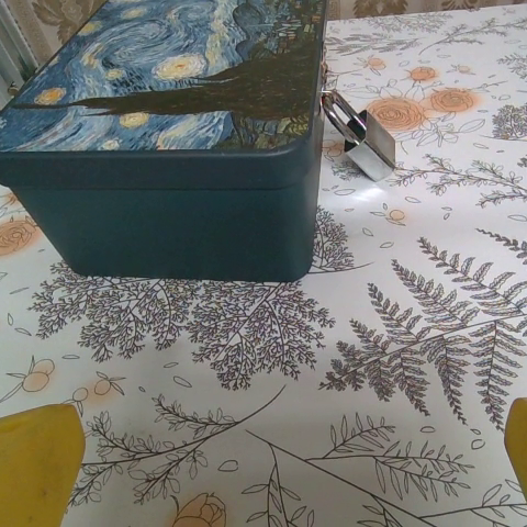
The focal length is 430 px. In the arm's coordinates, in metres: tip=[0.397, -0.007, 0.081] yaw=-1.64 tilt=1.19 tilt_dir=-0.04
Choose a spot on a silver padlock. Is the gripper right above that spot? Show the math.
Silver padlock: pixel (370, 145)
Where the gripper would land: (309, 497)
Error right in the picture ≈ 0.041 m
Error up in the picture ≈ 0.157 m
Picture right, in the arm's axes = (cos(yaw), sin(yaw)) = (cos(-1.64), sin(-1.64)) = (-0.069, -0.998)
Picture up, in the arm's axes = (-sin(yaw), cos(yaw)) = (0.998, -0.069)
Move = error right × picture right + error up × picture up = 0.041 × (-0.069, -0.998) + 0.157 × (0.998, -0.069) = (0.154, -0.052) m
Target = tip + move = (0.397, -0.007) + (0.154, -0.052) = (0.551, -0.059) m
Length of the move = √(0.154² + (-0.052)²) = 0.163 m
Lined up (within 0.02 m)? 0.163 ≥ 0.02, so no
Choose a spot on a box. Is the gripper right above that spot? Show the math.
Box: pixel (160, 147)
Where the gripper would land: (309, 497)
Error right in the picture ≈ -0.044 m
Error up in the picture ≈ 0.094 m
Picture right, in the arm's axes = (cos(yaw), sin(yaw)) = (cos(-1.64), sin(-1.64)) = (-0.069, -0.998)
Picture up, in the arm's axes = (-sin(yaw), cos(yaw)) = (0.998, -0.069)
Move = error right × picture right + error up × picture up = -0.044 × (-0.069, -0.998) + 0.094 × (0.998, -0.069) = (0.097, 0.037) m
Target = tip + move = (0.397, -0.007) + (0.097, 0.037) = (0.494, 0.030) m
Length of the move = √(0.097² + 0.037²) = 0.104 m
Lined up (within 0.02 m)? 0.104 ≥ 0.02, so no
